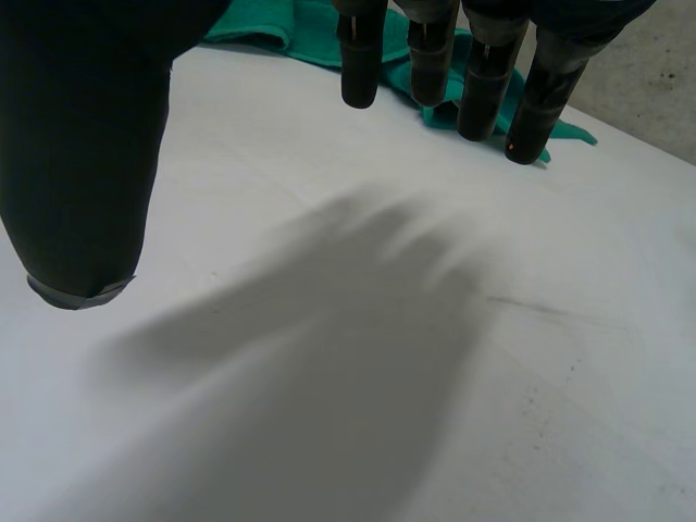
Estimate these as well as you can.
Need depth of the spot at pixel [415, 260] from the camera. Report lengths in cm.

20.1 centimeters

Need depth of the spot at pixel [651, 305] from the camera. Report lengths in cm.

23.0 centimeters

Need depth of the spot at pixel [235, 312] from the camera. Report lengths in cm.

15.0 centimeters

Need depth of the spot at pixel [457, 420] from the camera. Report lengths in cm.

14.1 centimeters

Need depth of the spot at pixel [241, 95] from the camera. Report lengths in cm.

29.0 centimeters

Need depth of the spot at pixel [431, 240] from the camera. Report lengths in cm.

21.8 centimeters

